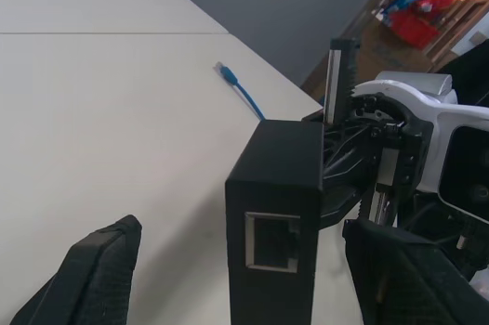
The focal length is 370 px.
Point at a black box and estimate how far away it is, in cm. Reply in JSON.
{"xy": [273, 184], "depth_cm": 7.8}
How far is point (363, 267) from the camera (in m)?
0.091
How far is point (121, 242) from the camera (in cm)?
8.8
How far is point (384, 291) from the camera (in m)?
0.079
